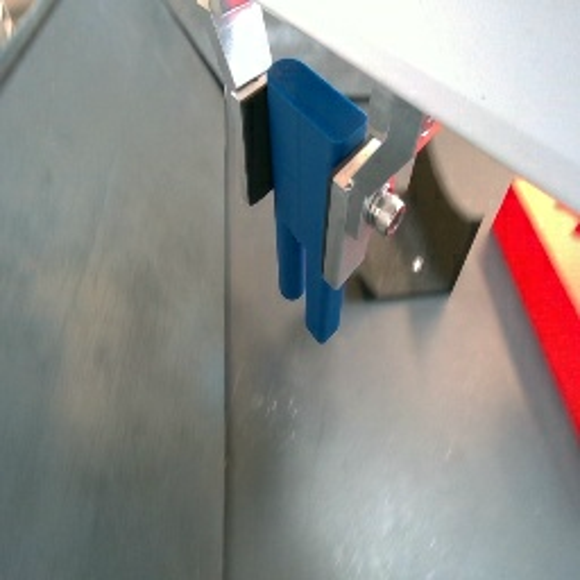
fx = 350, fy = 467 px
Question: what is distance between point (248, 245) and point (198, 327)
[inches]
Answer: 4.4 in

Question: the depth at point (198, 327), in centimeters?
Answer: 29.6 cm

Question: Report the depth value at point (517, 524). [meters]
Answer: 0.250 m

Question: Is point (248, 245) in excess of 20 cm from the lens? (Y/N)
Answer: Y

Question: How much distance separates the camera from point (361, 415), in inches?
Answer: 11.4 in

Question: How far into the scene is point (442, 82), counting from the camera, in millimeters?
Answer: 64 mm

